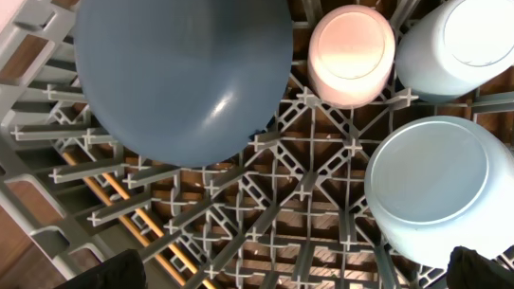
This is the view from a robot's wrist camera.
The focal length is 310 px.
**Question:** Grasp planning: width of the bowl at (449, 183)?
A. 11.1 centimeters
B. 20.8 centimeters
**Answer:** A.

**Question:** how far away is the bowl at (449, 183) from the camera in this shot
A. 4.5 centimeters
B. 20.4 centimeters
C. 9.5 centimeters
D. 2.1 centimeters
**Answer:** B.

